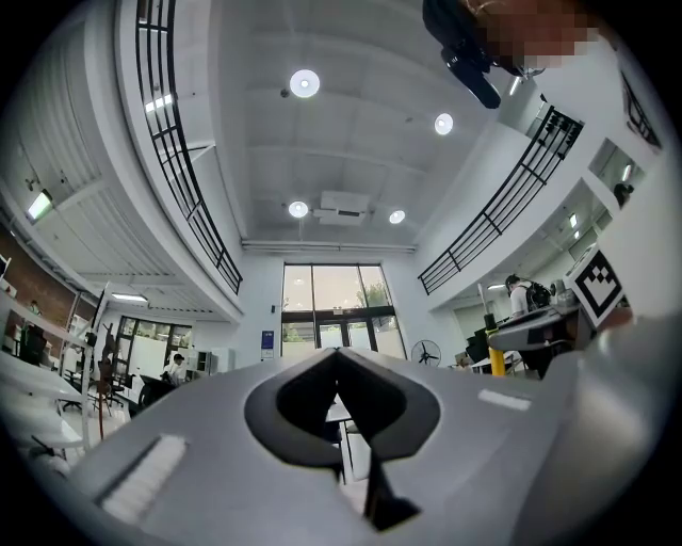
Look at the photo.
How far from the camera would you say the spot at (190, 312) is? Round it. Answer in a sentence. The spot at (190, 312) lies at roughly 3.4 m from the camera.
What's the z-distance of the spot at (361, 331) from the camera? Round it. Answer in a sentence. From the viewpoint of this photo, the spot at (361, 331) is 4.6 m away.
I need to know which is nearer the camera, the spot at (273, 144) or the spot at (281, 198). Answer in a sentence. Of the spot at (273, 144) and the spot at (281, 198), the one in front from the camera's view is the spot at (273, 144).
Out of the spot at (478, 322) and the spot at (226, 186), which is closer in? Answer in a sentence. When the spot at (478, 322) and the spot at (226, 186) are compared by distance to the camera, the closer is the spot at (226, 186).
